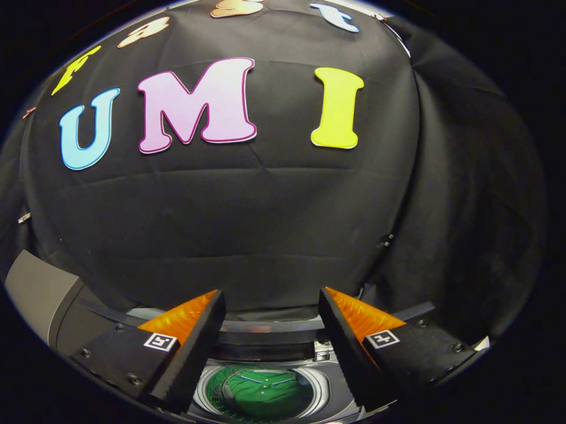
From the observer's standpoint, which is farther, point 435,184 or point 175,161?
point 435,184

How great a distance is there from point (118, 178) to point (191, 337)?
2.136 feet

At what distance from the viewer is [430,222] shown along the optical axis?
0.59 meters

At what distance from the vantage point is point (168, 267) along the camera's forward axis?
66.0 cm

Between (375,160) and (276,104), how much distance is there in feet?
1.25

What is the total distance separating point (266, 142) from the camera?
0.51 m

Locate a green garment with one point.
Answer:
(263,390)

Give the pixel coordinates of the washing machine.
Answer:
(326, 388)

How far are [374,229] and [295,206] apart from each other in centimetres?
37.5

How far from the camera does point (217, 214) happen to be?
0.59 metres

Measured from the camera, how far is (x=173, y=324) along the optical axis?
0.265 feet

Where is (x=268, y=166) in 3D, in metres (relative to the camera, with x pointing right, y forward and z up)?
(-0.041, 0.542, 0.151)

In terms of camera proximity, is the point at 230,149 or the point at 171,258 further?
the point at 171,258

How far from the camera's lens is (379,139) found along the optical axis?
0.56 m

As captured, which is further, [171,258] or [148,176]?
[171,258]

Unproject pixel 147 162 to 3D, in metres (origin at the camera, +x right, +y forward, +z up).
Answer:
(-0.406, 0.460, 0.179)

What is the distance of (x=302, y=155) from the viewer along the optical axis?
21.40 inches

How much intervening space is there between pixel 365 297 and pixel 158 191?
3.896 feet

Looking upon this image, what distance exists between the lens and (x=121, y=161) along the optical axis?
42.9cm
